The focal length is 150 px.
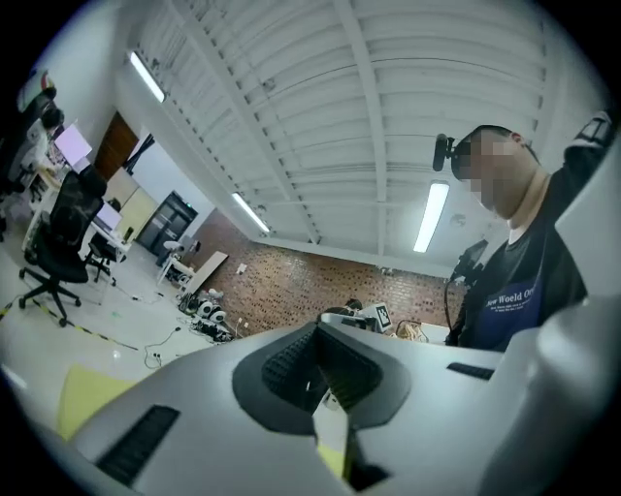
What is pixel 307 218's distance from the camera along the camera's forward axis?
118.36 inches

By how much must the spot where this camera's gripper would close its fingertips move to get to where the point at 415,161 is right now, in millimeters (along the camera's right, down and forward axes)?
(1131, -1041, 1189)

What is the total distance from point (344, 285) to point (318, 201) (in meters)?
1.616

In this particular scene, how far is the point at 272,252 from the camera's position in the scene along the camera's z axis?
391.8cm

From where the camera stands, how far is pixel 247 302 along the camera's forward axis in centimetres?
325.7

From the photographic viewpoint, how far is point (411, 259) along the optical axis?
8.324 feet

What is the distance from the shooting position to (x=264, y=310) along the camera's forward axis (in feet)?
9.842

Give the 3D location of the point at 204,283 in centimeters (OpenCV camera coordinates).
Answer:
(-370.5, 115.7, 424.1)

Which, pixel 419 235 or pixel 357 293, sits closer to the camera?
pixel 419 235

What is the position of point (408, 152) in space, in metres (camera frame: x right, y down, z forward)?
(1.033, -1.055, 1.257)

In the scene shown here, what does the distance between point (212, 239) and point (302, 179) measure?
5516 mm

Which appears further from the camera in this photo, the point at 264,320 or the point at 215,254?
the point at 215,254

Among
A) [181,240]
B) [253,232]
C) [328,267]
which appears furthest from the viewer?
[181,240]

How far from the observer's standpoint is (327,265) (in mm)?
3105

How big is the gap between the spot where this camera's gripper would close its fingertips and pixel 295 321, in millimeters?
2891

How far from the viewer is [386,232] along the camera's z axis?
8.167 ft

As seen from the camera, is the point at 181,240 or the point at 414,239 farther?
the point at 181,240

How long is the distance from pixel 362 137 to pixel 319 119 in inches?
20.41

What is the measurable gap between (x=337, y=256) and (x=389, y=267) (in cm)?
110.0

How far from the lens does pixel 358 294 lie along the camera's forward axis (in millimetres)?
2536

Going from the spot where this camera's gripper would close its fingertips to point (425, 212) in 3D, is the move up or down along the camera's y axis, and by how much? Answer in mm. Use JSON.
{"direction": "up", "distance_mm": 455}

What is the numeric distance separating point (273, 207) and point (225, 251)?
2.882 metres

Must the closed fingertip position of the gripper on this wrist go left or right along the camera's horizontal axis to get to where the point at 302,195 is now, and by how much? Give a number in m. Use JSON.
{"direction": "left", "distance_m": 0.213}

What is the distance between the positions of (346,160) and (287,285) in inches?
103.73

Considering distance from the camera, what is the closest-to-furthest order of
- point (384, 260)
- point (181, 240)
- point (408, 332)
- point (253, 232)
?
1. point (408, 332)
2. point (384, 260)
3. point (253, 232)
4. point (181, 240)

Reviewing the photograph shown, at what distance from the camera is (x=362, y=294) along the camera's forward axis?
2.506 metres

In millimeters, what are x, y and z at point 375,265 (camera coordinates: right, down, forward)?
(1212, 324, 2722)
